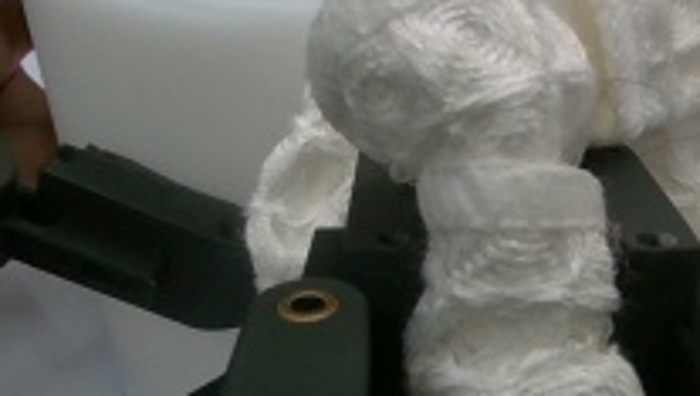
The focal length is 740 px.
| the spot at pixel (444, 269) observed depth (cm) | 7 |
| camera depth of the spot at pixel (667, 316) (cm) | 7 |
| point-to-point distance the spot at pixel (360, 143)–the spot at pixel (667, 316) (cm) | 4 |
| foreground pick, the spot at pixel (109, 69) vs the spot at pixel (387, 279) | spot at pixel (387, 279) |
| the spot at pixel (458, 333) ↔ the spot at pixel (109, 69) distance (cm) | 9 |
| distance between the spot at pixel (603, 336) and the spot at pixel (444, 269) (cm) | 2 |
